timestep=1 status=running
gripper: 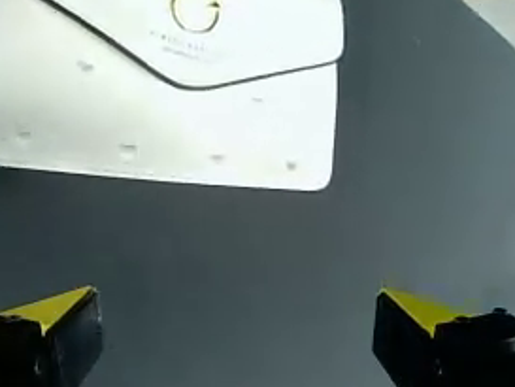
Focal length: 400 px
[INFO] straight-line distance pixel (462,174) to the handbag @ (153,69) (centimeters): 40.3
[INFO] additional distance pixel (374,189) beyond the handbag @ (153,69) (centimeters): 18.4
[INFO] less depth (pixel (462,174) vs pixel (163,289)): pixel (163,289)
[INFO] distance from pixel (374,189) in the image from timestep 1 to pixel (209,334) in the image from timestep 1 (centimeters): 18.9
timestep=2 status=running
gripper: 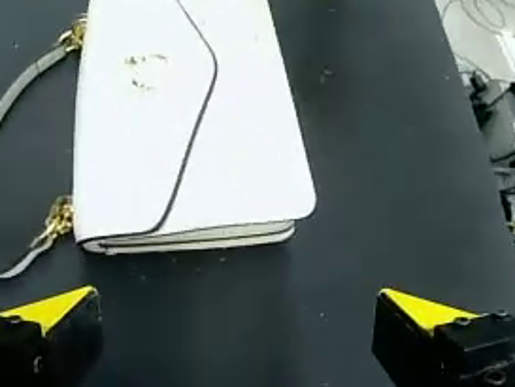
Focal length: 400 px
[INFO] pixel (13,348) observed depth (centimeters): 6.6
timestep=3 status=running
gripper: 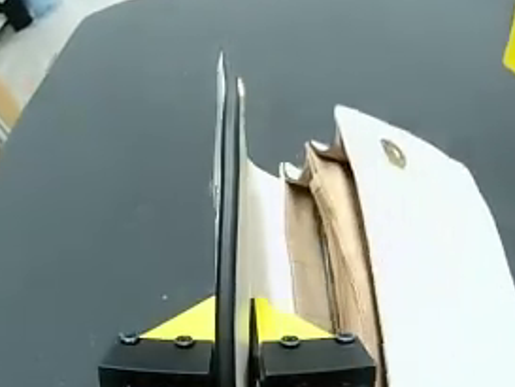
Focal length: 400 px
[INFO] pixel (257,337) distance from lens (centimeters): 10.1
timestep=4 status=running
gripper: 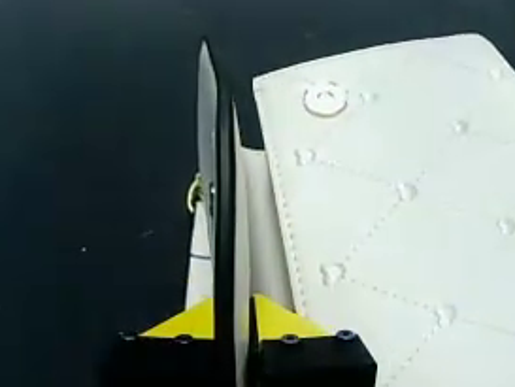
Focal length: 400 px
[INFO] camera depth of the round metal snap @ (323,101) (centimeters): 22.7
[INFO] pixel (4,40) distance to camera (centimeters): 35.2
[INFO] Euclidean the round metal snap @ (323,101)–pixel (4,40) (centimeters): 35.9
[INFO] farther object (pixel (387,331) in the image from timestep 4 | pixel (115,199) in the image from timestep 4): pixel (115,199) in the image from timestep 4
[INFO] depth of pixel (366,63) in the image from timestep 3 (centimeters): 38.7
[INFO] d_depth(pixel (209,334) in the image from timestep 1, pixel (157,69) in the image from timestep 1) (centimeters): 12.0
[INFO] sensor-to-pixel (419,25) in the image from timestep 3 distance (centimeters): 40.8
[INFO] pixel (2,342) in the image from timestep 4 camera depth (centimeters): 18.1
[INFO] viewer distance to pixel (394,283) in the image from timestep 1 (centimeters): 40.3
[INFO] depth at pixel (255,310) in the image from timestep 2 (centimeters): 24.8
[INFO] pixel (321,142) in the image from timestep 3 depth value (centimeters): 33.7
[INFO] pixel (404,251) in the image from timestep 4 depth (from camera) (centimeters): 17.4
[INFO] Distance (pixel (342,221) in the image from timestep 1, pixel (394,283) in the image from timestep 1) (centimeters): 12.5
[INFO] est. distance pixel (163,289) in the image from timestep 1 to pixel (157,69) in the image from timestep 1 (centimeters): 15.2
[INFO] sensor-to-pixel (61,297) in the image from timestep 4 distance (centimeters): 19.3
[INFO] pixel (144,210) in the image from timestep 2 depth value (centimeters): 20.0
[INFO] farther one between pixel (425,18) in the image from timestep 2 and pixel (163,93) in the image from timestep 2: pixel (425,18) in the image from timestep 2
